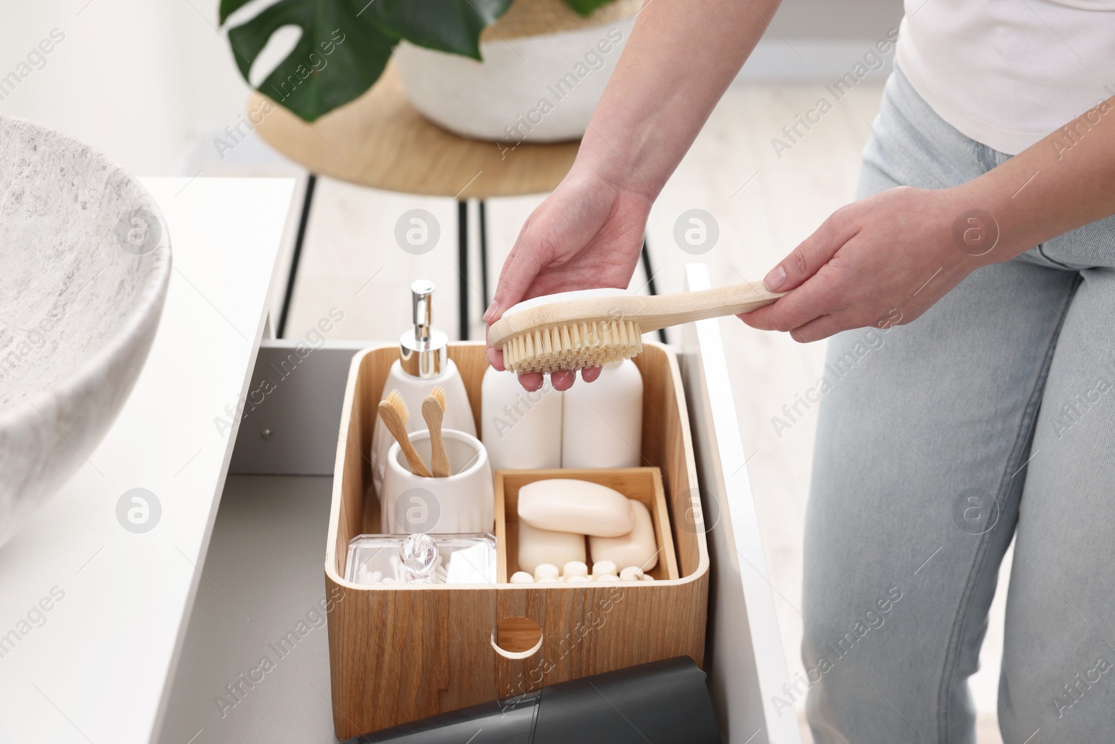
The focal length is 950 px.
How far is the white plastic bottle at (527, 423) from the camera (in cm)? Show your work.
Opposite edges: (508, 371), (508, 469)
Physical span across the view ~ 7.0 cm
Span in pixels = 469 - 371 = 98 px
Depth = focal length * physical span / span in pixels = 950 * 7.0 / 98 = 67.9 cm
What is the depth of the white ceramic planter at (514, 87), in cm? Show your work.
Opposite edges: (395, 65), (627, 39)
Physical span across the view ~ 29.2 cm
Span in pixels = sqrt((627 - 395)**2 + (65 - 39)**2) = 233 px
Depth = focal length * physical span / span in pixels = 950 * 29.2 / 233 = 119.1 cm
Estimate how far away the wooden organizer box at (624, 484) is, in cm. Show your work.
Opposite edges: (494, 529), (672, 525)
Physical span across the view ~ 12.6 cm
Span in pixels = sqrt((672 - 494)**2 + (529 - 525)**2) = 178 px
Depth = focal length * physical span / span in pixels = 950 * 12.6 / 178 = 67.2 cm
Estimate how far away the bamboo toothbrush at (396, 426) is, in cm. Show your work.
Opposite edges: (390, 394), (428, 476)
Physical span across the view ~ 5.8 cm
Span in pixels = sqrt((428 - 390)**2 + (476 - 394)**2) = 90 px
Depth = focal length * physical span / span in pixels = 950 * 5.8 / 90 = 61.2 cm
